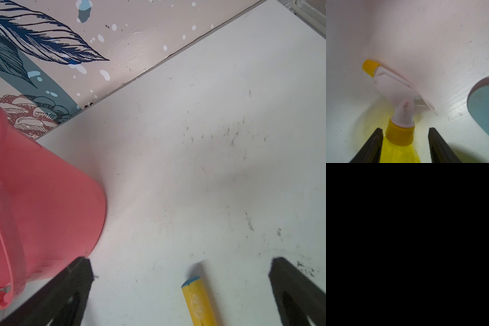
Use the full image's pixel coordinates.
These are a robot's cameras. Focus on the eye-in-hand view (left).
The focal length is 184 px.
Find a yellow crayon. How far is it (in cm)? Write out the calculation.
Position in the image: (196, 300)
Opposite edges: (188, 308), (210, 300)
Apparent size = sqrt((210 - 188)^2 + (308 - 300)^2) = 23 px
Physical size: about 2.5 cm
Depth = focal length * physical size / apparent size = 184 * 2.5 / 23 = 20.0 cm
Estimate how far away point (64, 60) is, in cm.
43.0
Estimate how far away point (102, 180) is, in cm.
35.2
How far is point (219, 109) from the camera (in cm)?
31.7
